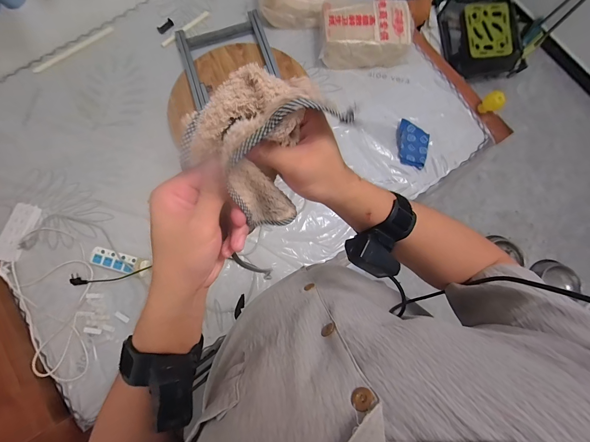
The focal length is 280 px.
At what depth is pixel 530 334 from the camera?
24.1 centimetres

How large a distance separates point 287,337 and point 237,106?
0.753ft

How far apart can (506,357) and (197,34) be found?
1630 millimetres

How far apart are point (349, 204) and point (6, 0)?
4.391ft

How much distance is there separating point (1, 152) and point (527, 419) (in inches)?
64.99

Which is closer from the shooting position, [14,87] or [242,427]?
[242,427]

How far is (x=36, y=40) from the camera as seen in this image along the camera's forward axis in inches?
47.81

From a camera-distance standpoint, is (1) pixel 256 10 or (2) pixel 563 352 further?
(1) pixel 256 10

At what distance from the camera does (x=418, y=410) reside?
190 millimetres

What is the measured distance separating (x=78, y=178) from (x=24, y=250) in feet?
1.04

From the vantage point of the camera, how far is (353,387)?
0.21 m

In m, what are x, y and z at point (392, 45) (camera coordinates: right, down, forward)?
(0.427, -0.768, 1.233)

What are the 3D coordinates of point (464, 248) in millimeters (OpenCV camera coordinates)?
(211, 34, 351)

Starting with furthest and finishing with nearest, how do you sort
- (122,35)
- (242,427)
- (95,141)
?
(122,35) → (95,141) → (242,427)

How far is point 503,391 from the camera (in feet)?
0.63

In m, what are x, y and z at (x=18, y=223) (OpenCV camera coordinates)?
(-1.028, 0.008, 1.047)

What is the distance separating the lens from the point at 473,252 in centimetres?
35.0

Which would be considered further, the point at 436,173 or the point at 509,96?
the point at 509,96

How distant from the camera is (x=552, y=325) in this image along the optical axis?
0.25 meters

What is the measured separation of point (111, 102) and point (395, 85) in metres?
1.26

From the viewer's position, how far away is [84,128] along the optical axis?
114.5 cm

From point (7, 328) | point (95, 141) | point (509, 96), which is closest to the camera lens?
point (7, 328)

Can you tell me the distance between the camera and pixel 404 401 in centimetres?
19.6
